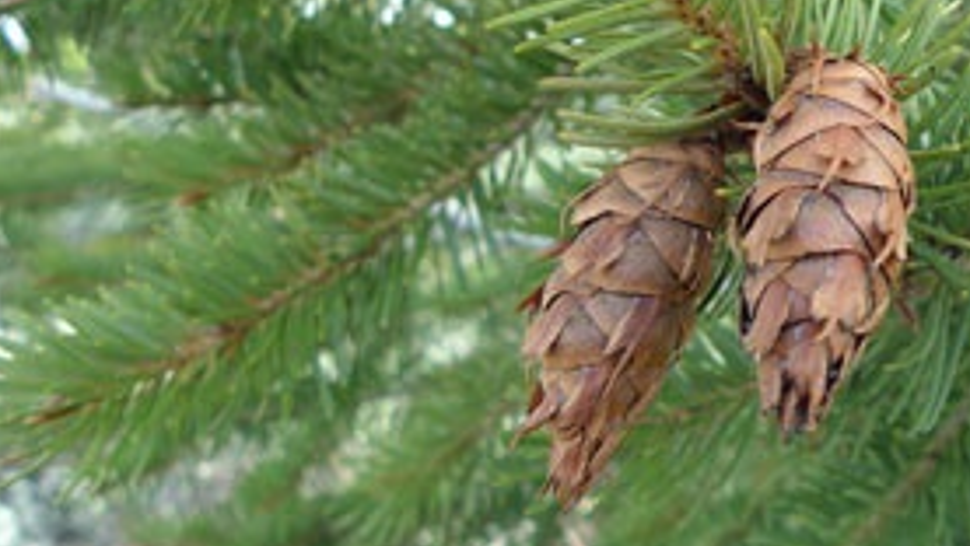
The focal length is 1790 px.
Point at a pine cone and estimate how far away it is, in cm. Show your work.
Position in the image: (821, 232)
Opposite edges: (789, 432), (849, 61)
Size in the image = √((849 − 789)² + (432 − 61)²) = 376 px
Actual size ≈ 5.3 cm
Distance = focal length × actual size ÷ size in the image = 1790 × 5.3 ÷ 376 = 25.2 cm
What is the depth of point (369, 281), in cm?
41.7
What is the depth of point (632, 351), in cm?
26.3
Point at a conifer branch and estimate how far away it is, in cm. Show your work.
Position in the image: (295, 288)
Opposite edges: (22, 421), (541, 113)
Size in the image = √((541 − 22)² + (421 − 113)²) = 604 px
Actual size ≈ 13.2 cm
Distance = focal length × actual size ÷ size in the image = 1790 × 13.2 ÷ 604 = 39.1 cm
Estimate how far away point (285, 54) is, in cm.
52.5
